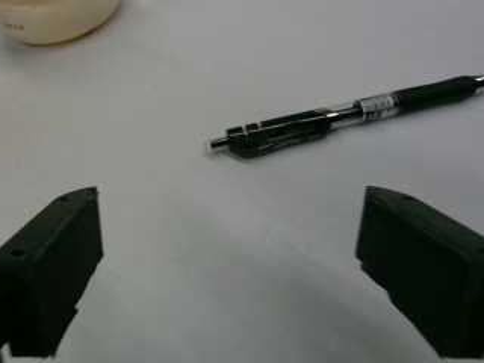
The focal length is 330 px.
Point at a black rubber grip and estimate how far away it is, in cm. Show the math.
Location: (421, 97)
Edges: (400, 102), (475, 85)
Apparent size = sqrt((475 - 400)^2 + (102 - 85)^2) = 77 px
Real size ≈ 3.9 cm
Depth = focal length * real size / apparent size = 330 * 3.9 / 77 = 16.7 cm
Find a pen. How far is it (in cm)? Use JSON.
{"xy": [254, 139], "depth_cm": 15.8}
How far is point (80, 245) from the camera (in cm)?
8.3
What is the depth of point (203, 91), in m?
0.194
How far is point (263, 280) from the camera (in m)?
0.127
